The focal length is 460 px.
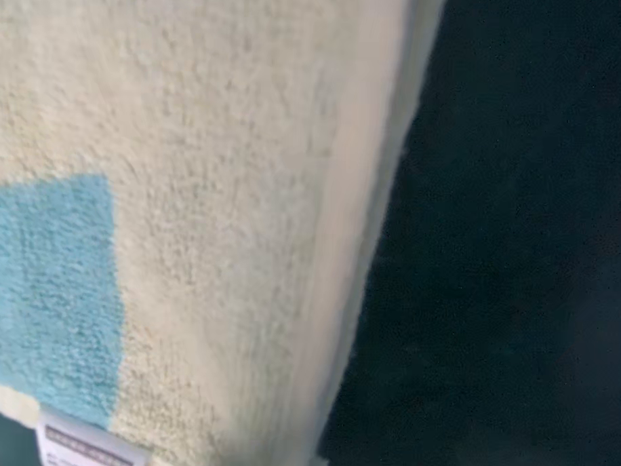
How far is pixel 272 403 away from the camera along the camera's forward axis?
8.7 cm

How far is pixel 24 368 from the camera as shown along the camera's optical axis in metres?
0.095

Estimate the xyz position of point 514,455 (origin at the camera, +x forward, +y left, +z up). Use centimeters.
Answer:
(9.3, -3.8, -4.0)

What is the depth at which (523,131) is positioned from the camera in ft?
0.242

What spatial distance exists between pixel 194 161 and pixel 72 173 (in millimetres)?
23

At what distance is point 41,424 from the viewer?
0.098 m

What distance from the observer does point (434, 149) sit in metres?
0.076

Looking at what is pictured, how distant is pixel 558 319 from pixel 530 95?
1.35 inches

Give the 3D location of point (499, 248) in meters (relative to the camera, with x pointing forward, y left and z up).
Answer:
(0.080, -0.029, -0.003)

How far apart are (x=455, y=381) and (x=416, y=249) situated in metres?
0.026

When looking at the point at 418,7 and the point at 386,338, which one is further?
the point at 386,338

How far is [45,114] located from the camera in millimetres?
71

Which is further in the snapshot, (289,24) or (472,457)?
(472,457)

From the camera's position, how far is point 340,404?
0.315ft

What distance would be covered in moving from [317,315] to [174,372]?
32mm

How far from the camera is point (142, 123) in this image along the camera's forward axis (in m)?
0.070

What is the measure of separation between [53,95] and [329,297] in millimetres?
56

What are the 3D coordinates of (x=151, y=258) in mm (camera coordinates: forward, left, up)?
(80, 29, -4)

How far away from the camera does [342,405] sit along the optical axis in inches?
3.77

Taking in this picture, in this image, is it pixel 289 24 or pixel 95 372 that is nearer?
pixel 289 24

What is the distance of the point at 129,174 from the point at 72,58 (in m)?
0.019
